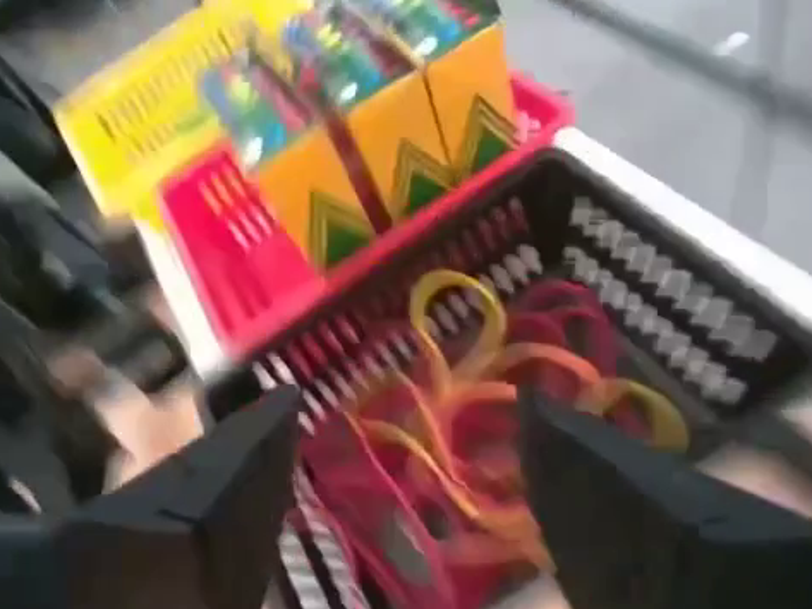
how much distance between gripper fingers and the red basket seen at x=256, y=280
No need to be exact. Don't use digits.
eighteen centimetres

